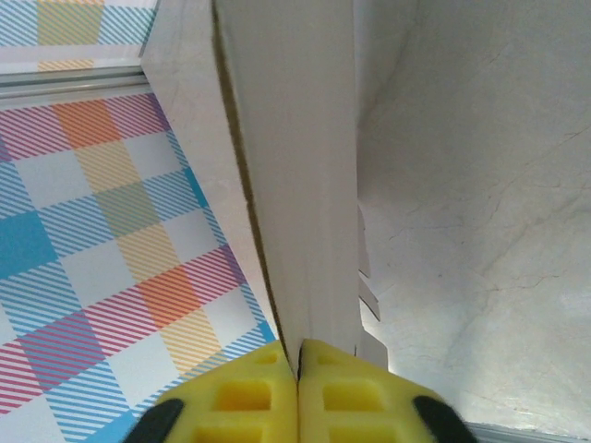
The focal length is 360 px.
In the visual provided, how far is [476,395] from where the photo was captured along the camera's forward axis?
0.39 meters

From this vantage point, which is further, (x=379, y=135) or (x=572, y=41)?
(x=379, y=135)

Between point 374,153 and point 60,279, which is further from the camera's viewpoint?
point 60,279

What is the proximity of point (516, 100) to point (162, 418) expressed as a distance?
31.3cm

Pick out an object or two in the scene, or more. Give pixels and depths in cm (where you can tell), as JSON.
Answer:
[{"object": "pale panel", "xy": [295, 157]}, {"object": "plaid wall", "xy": [93, 231], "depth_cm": 60.9}]

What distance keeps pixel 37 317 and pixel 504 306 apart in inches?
24.06

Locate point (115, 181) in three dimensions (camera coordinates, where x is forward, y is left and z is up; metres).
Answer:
(0.653, 0.317, 0.075)

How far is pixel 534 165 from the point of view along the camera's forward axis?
0.28m

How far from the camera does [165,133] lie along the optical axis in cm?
73.5

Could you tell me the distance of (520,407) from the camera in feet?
1.17

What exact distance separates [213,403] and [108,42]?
0.71 meters

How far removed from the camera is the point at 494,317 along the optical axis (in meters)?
0.34

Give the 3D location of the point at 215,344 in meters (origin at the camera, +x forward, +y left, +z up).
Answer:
(0.665, 0.139, -0.224)

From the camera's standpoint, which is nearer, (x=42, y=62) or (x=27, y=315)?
(x=27, y=315)

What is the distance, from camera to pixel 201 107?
0.58m

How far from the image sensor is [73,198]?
0.61 meters

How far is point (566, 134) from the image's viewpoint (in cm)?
25.7

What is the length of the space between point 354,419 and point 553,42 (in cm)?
29.6
